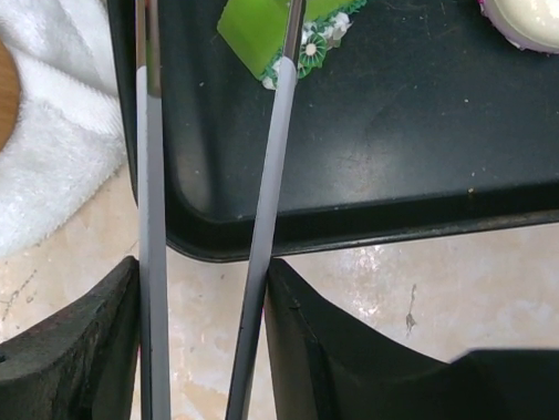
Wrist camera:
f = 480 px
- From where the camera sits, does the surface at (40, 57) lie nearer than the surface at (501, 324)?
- yep
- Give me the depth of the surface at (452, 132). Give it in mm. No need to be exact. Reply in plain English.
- About 235 mm from the camera.
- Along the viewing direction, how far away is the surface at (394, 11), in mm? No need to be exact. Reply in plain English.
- It's 229 mm away.
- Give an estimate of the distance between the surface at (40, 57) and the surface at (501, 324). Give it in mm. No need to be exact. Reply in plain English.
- I'd say 253 mm.
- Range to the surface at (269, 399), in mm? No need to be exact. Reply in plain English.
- Depth: 241 mm.
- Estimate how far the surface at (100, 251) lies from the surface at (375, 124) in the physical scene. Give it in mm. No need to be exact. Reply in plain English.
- Around 147 mm, point to point.
